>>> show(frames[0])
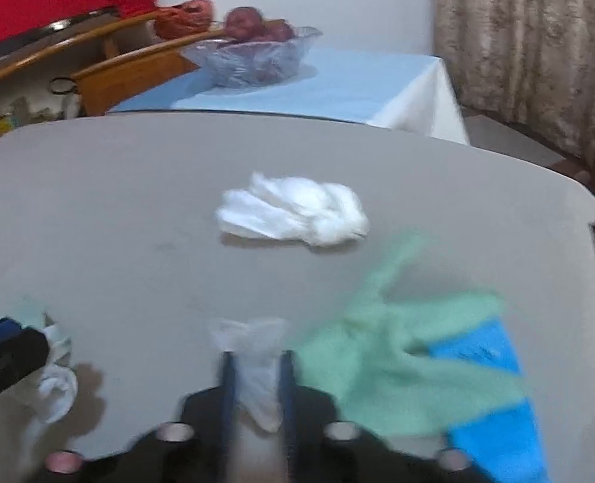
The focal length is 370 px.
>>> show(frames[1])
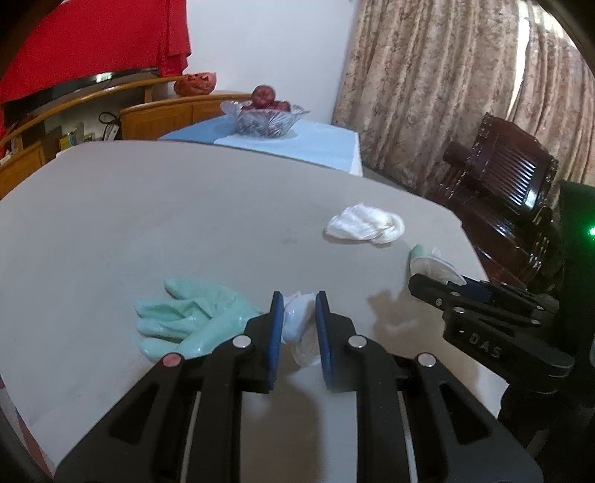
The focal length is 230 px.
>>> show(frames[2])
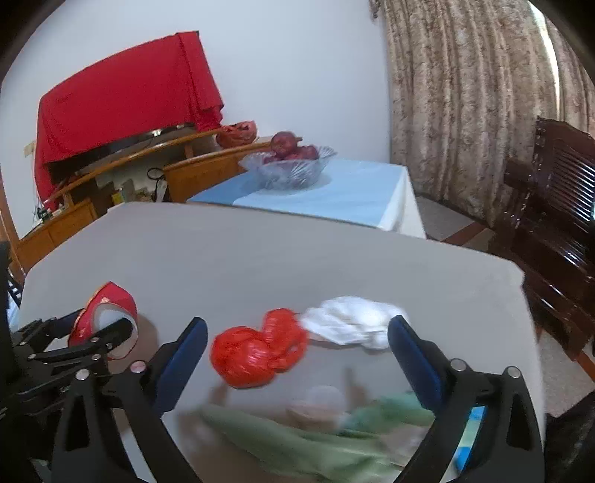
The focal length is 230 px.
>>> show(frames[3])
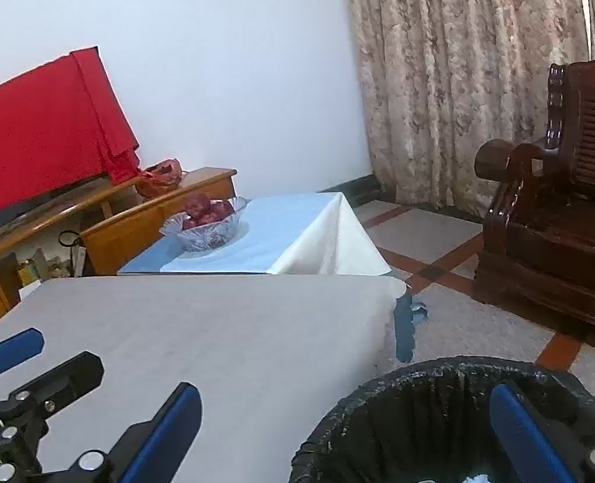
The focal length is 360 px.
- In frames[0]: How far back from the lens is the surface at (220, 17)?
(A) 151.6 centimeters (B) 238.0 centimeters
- (A)
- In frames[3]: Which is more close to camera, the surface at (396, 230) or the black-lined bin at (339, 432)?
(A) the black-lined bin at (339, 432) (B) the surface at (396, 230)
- (A)
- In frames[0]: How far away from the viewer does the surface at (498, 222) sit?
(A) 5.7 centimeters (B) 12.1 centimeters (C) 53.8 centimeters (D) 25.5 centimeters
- (D)
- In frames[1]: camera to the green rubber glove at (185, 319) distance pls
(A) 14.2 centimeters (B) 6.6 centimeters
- (A)
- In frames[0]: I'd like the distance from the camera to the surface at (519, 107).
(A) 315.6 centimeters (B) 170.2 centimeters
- (B)
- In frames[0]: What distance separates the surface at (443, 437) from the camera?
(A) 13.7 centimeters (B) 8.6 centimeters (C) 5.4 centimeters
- (A)
